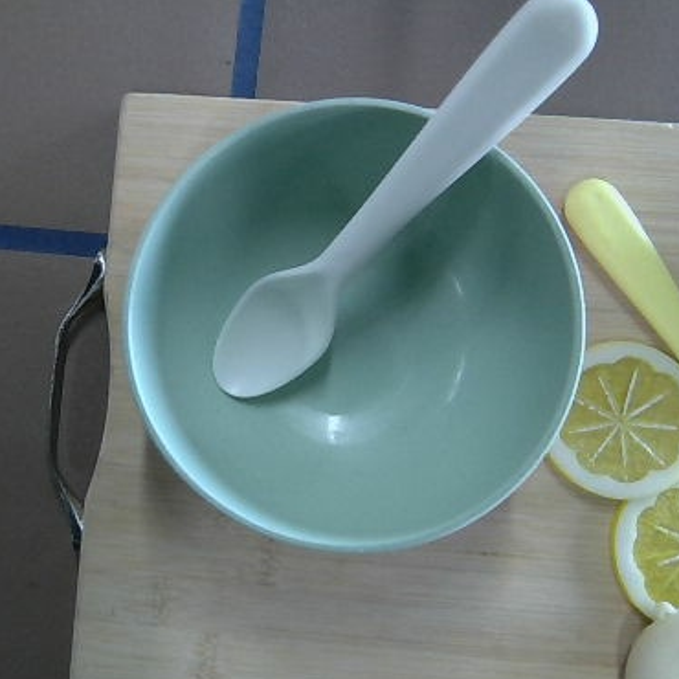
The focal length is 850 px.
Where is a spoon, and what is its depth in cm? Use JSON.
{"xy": [279, 327], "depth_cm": 29.0}
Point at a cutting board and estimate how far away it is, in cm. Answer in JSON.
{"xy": [483, 639], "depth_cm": 31.5}
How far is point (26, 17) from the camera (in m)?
0.353
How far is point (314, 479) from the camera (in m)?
0.282
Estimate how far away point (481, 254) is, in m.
0.278
